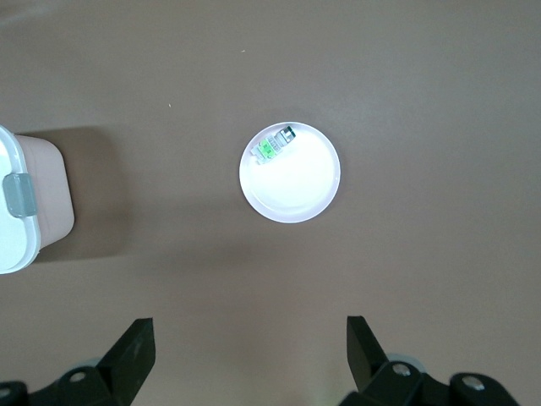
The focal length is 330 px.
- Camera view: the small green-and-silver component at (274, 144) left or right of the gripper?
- Right.
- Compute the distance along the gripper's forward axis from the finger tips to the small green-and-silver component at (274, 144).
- 43.4 cm.
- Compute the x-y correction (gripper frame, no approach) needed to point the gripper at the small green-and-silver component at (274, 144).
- 1.8 cm right, 11.7 cm up.
